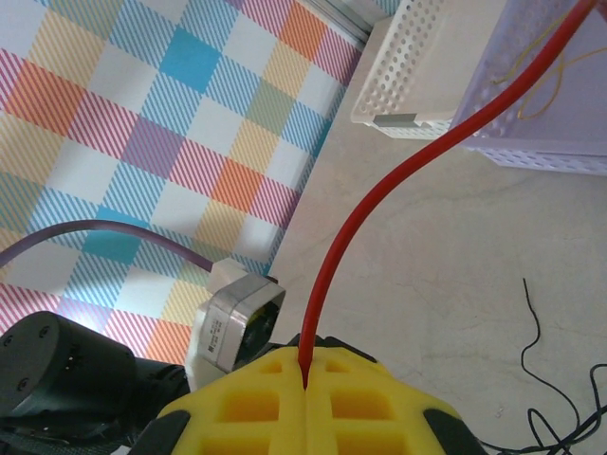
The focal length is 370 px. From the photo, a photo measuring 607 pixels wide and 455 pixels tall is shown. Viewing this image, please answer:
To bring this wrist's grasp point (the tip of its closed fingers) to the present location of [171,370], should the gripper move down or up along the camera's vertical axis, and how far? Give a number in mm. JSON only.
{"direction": "down", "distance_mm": 61}

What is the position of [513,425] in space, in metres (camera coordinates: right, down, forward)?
(0.183, 0.168, 0.315)

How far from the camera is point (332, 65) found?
81.6 cm

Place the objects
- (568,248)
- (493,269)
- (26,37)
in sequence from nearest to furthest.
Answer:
(568,248), (493,269), (26,37)

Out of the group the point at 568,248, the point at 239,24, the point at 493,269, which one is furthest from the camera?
the point at 239,24

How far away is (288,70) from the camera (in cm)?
77.0

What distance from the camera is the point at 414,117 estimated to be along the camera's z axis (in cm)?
43.4

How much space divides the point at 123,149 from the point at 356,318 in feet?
1.61

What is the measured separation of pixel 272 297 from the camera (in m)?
0.20

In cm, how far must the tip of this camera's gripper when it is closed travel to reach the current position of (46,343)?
16.7

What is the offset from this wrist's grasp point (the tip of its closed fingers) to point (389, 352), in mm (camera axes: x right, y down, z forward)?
(108, 114, 357)

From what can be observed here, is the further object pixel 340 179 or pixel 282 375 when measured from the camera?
pixel 340 179

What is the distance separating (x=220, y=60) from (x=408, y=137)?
393 millimetres

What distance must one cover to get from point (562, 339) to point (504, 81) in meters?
0.26

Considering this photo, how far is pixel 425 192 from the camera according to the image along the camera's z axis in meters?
0.49

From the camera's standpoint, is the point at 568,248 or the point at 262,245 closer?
the point at 568,248

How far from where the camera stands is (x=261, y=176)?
30.86 inches

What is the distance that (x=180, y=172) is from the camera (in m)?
0.71

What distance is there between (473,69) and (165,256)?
1.977 feet

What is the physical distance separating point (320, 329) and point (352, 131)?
0.37 metres

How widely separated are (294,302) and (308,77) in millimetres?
475

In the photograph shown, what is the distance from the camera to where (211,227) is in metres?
0.75

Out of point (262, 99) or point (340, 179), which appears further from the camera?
point (262, 99)

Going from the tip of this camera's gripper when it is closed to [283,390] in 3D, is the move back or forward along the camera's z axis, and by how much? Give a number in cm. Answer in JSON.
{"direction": "back", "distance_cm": 2.2}

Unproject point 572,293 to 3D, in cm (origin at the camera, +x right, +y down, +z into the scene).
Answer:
(23.2, 5.5, 31.4)

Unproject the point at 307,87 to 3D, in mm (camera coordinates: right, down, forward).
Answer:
(19, -302, 797)

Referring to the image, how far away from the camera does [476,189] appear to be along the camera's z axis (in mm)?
428
